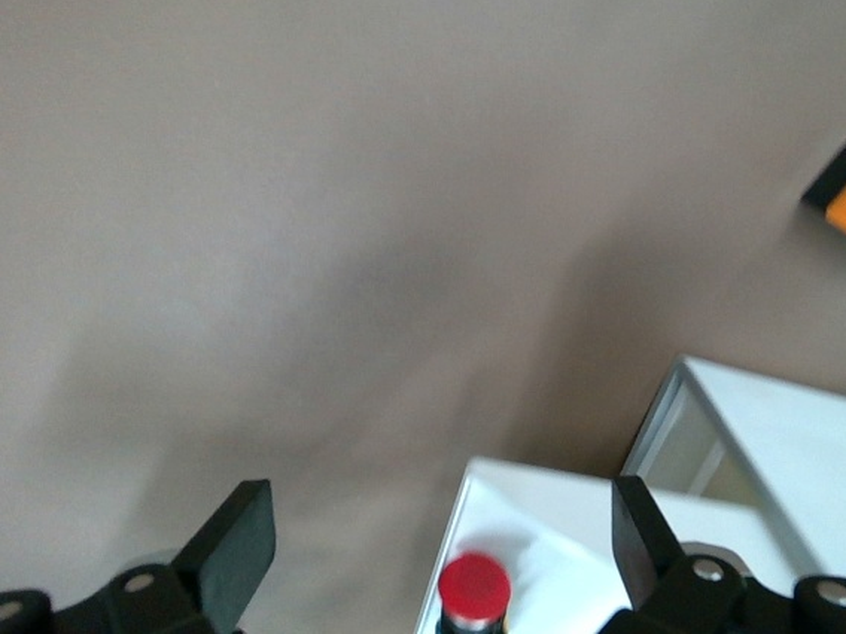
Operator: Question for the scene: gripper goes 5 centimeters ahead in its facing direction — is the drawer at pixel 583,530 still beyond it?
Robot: yes
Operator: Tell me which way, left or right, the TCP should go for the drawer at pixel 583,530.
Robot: right
